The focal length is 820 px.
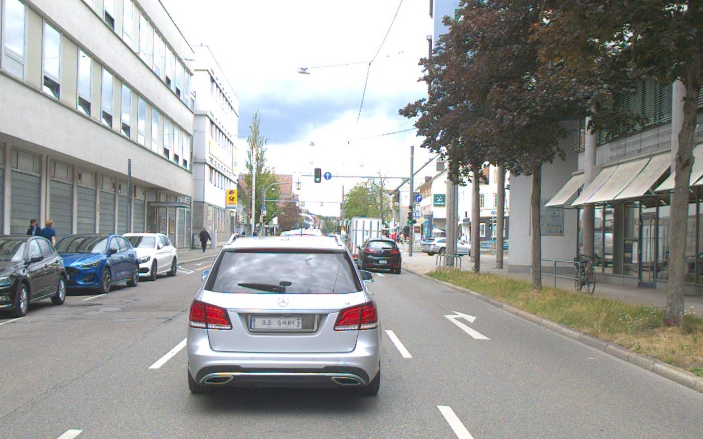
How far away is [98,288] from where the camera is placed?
20144mm

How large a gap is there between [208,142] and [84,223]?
103ft

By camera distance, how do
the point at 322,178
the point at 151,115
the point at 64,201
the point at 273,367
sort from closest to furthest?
the point at 273,367 → the point at 64,201 → the point at 151,115 → the point at 322,178

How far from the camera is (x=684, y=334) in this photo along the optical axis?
42.1 feet

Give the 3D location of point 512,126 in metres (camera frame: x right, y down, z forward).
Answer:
(4.27, -2.35, 22.13)

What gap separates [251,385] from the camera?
6.90m

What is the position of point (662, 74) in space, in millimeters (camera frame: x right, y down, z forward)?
(6242, -2778, 16853)

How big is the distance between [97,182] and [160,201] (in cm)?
1083

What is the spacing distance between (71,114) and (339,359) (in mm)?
24211

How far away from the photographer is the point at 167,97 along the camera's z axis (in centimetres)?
4650

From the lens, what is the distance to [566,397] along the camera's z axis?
824 cm

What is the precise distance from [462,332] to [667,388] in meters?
4.84

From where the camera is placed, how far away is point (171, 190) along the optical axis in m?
49.7

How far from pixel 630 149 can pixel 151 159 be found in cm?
2432

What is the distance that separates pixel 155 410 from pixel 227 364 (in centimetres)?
83

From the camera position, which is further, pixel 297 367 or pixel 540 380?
pixel 540 380

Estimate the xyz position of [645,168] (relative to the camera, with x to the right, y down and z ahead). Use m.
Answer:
(9.00, -1.48, 25.64)

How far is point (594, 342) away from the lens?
12.7m

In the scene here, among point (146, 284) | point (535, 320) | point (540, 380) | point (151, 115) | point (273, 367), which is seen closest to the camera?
point (273, 367)

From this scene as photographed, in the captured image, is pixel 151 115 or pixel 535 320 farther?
pixel 151 115

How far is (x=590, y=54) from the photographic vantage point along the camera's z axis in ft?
56.5

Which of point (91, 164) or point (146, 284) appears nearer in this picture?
point (146, 284)

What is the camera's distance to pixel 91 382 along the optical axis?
830 centimetres
